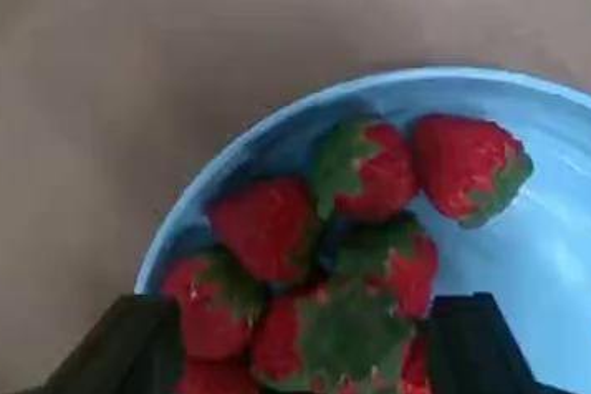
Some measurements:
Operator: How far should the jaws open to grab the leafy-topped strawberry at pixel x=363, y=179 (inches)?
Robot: 1.1 inches
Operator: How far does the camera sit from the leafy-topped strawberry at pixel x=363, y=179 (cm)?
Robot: 17.7 centimeters
